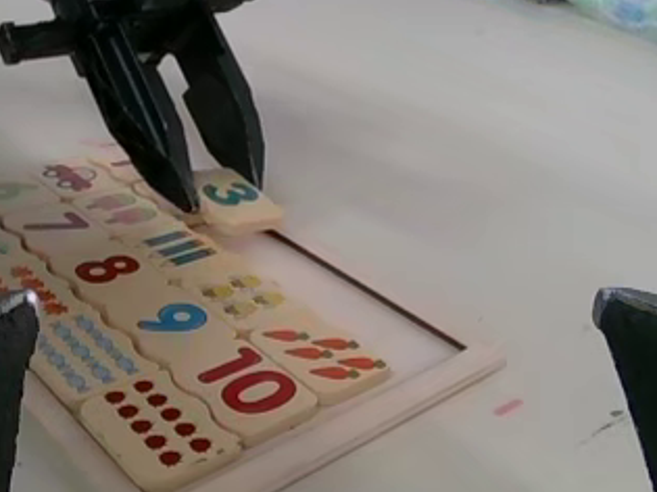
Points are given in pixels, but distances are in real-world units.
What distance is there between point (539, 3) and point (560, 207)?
0.500 meters

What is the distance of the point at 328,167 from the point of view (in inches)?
15.09

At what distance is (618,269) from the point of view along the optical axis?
12.87 inches

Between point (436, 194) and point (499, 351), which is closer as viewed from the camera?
point (499, 351)

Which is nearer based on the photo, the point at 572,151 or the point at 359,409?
the point at 359,409

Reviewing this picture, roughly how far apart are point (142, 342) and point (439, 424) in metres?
0.087

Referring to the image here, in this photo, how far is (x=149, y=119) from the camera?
0.282 meters

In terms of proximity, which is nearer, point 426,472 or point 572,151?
point 426,472

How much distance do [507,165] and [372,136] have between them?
0.225 feet

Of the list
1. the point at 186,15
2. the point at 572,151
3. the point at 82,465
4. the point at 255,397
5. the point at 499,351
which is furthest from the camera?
the point at 572,151

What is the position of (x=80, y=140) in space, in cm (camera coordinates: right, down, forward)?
(-11.8, -5.0, 37.9)

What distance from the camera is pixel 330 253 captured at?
306 mm

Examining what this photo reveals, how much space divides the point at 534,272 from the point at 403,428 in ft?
0.378

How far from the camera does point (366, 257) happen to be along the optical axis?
0.312 m

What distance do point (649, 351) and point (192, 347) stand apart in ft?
0.529

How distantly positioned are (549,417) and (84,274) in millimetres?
151

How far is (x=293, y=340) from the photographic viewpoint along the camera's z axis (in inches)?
9.67

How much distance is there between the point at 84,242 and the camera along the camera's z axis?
0.923 ft

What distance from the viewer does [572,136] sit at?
1.510ft

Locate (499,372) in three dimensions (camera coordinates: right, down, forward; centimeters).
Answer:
(5.2, 3.9, 25.6)

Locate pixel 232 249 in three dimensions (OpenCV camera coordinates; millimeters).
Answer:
(-36, 1, 299)

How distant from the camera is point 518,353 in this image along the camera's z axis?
0.267 metres

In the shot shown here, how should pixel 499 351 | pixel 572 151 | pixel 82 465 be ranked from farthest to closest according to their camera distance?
1. pixel 572 151
2. pixel 499 351
3. pixel 82 465
